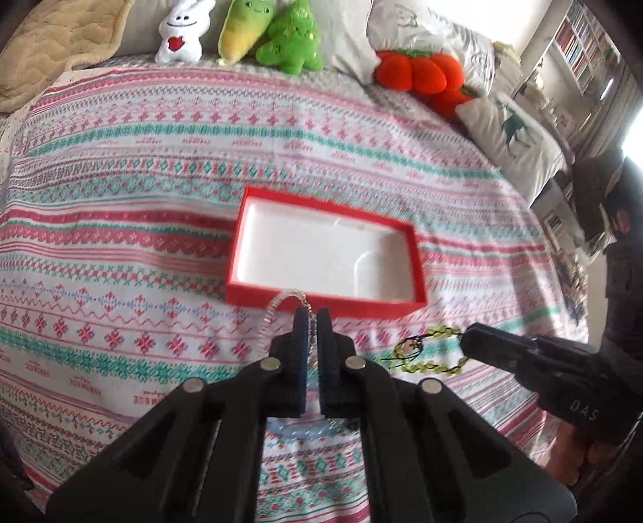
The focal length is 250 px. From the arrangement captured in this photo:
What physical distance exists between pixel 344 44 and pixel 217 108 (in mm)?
470

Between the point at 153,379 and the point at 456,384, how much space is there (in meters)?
0.32

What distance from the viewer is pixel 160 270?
195 millimetres

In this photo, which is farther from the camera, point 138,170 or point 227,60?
point 227,60

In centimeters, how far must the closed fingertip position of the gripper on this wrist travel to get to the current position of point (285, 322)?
9.9

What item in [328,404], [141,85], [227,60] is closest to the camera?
[328,404]

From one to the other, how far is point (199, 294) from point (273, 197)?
11.1cm

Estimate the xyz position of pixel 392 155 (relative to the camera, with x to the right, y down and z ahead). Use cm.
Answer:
(14.2, -17.1, 39.1)

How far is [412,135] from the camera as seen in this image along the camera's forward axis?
0.43 meters

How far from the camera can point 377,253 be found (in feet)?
0.81

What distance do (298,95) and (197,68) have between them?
0.20m

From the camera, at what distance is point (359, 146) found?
0.38m

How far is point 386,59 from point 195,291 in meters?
0.84

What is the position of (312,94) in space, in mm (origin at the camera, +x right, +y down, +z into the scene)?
(3, -278, 371)

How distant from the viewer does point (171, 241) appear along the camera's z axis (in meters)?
0.21

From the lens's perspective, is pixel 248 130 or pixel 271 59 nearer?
pixel 248 130

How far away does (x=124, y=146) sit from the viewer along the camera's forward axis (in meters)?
0.24

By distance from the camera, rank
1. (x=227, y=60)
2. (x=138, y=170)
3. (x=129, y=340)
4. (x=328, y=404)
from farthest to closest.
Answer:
(x=227, y=60), (x=138, y=170), (x=129, y=340), (x=328, y=404)

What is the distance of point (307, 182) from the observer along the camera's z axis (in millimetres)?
300

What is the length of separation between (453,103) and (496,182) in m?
0.41

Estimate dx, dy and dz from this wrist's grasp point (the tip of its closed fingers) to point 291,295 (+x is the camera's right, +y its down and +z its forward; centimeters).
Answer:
(-1.4, -0.4, 5.0)

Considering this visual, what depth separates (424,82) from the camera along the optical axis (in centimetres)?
57.0

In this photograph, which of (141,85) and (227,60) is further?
(227,60)

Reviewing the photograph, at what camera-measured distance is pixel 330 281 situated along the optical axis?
217 mm

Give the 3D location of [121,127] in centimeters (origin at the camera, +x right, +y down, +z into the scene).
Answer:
(-27.8, -18.5, 24.7)

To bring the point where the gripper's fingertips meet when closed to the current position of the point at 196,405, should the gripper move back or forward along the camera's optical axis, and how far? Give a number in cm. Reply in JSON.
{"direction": "back", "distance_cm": 7.4}

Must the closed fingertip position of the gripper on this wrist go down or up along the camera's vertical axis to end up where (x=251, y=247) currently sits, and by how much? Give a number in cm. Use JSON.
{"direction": "up", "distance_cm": 4.0}
